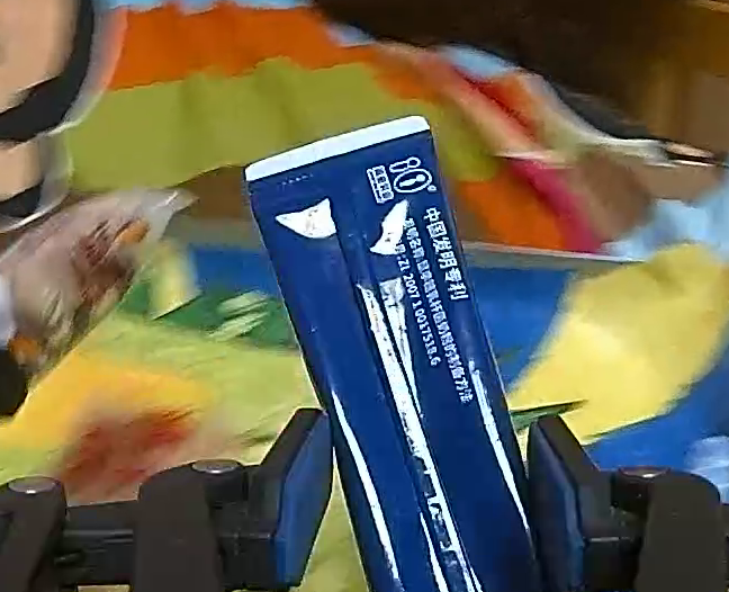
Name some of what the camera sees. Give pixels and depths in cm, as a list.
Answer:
- dark blue sachet (411, 392): 14.0 cm

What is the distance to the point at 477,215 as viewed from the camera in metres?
0.46

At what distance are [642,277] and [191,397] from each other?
0.22 meters

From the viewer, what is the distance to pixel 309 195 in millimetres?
145

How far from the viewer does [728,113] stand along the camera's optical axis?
1.895ft

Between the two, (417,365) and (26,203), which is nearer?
(417,365)

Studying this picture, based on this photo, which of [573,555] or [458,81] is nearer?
[573,555]

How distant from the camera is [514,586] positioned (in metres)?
0.13

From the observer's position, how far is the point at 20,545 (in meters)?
0.08

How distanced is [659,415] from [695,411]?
19mm

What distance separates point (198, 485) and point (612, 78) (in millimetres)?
731

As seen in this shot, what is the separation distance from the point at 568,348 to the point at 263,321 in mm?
157

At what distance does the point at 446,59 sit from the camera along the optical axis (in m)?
0.62

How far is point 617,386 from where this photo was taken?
1.188 feet

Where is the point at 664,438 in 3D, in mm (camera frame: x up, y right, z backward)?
(-59, 121, -324)

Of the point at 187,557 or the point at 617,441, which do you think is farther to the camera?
the point at 617,441

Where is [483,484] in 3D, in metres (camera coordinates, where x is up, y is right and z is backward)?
(-0.031, 0.019, -0.136)

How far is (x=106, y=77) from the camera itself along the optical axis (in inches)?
21.34
